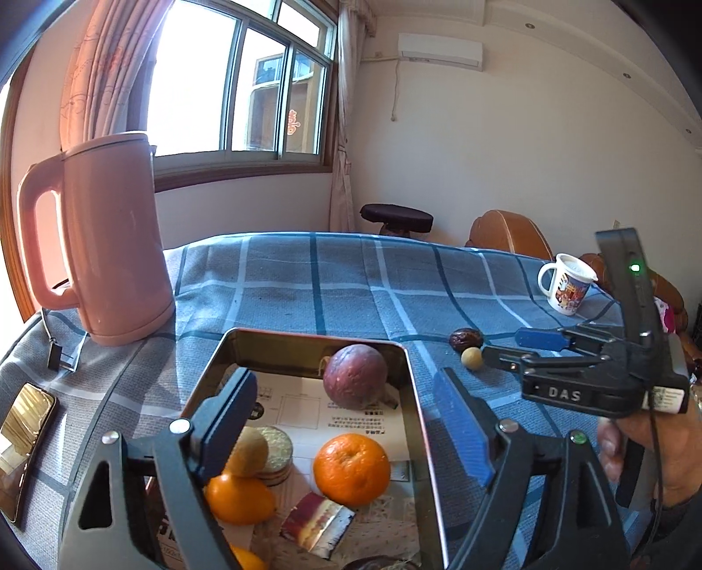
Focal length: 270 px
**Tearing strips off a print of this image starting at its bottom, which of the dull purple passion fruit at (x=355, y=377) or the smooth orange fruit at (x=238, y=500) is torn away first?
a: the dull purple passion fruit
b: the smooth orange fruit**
b

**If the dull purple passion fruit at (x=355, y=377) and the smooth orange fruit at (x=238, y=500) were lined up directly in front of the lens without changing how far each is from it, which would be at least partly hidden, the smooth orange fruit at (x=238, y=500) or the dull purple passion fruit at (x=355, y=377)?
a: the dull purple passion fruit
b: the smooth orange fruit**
a

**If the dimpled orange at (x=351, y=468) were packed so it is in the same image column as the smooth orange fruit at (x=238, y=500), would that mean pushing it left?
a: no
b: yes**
b

